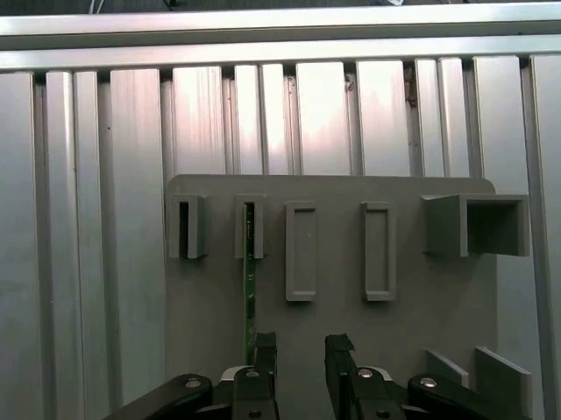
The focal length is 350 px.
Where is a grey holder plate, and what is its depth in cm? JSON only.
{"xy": [345, 266], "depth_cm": 21.4}
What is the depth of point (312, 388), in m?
0.21
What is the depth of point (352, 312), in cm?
21.3
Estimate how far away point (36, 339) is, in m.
0.21
